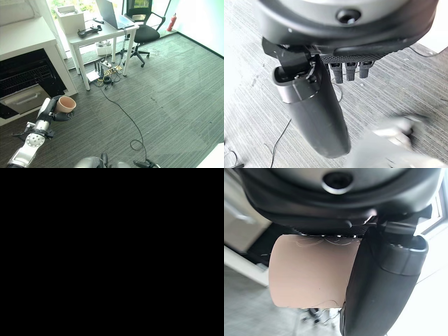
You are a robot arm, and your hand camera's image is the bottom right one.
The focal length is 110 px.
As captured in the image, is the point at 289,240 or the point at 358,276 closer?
the point at 358,276

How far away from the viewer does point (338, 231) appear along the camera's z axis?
0.279ft

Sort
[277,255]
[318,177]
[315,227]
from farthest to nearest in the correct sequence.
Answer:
[277,255] > [315,227] > [318,177]

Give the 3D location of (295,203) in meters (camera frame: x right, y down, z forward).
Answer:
(-0.020, -0.024, 0.047)

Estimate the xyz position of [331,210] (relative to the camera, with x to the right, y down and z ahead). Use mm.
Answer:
(-5, -21, 50)

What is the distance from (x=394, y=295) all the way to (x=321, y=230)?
0.07 m

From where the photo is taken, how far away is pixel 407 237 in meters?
0.06

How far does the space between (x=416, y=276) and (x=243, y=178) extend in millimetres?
96

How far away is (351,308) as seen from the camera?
0.251 ft

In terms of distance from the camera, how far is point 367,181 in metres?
0.04

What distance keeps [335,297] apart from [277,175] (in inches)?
3.32

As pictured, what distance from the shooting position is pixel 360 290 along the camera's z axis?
0.07m

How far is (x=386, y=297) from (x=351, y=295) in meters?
0.02

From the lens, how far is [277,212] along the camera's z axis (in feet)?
0.17

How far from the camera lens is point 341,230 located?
0.08 m

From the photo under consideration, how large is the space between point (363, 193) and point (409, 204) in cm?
2.1

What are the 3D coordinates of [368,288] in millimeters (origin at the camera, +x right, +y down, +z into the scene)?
(17, 20, 64)

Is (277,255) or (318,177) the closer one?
(318,177)

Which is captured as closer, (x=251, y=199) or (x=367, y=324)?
(x=251, y=199)

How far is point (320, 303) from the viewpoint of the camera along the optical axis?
3.53 inches

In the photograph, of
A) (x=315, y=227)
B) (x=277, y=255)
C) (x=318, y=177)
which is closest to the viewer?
(x=318, y=177)

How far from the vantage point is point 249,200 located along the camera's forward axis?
0.05 meters
